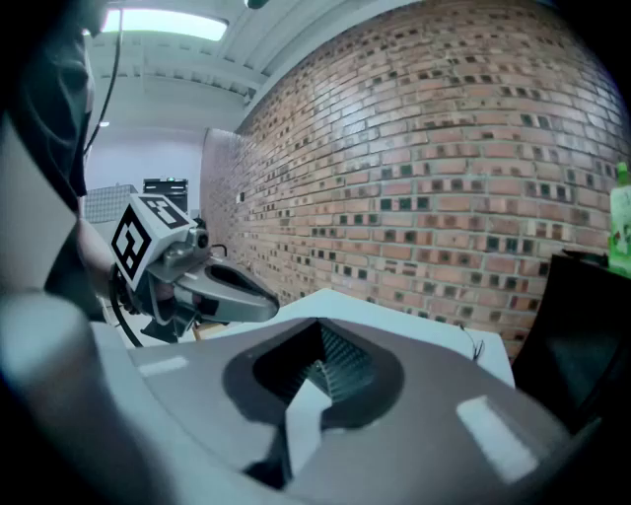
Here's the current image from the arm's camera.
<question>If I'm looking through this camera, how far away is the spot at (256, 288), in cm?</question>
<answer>about 15.0 cm</answer>
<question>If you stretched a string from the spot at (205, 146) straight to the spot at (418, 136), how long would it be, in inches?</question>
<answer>about 189.7 in</answer>
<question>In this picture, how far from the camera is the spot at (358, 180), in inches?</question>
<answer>about 23.9 in</answer>
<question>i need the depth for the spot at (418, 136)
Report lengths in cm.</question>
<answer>about 40.8 cm</answer>
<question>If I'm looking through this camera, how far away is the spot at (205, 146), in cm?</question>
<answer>about 297.9 cm</answer>
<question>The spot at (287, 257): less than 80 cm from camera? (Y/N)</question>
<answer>N</answer>
